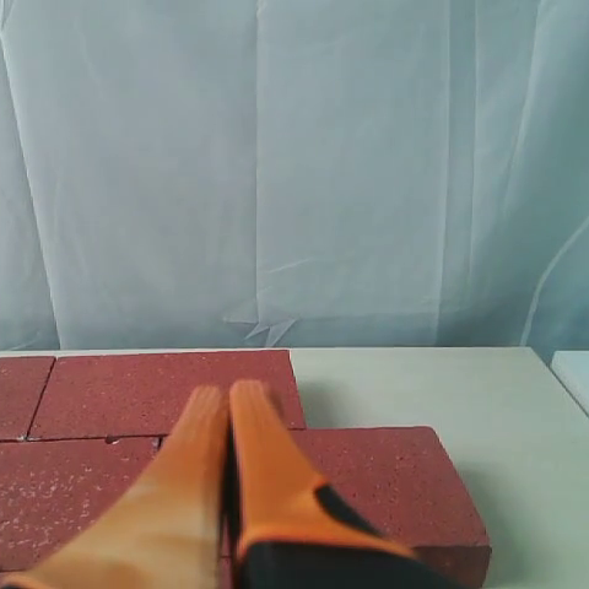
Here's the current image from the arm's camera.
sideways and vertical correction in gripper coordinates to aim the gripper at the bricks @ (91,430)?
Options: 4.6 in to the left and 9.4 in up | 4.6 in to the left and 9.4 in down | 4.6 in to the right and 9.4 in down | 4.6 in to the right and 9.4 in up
4.6 in to the left and 9.4 in down

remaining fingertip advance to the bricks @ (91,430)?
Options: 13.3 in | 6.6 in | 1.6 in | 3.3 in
13.3 in

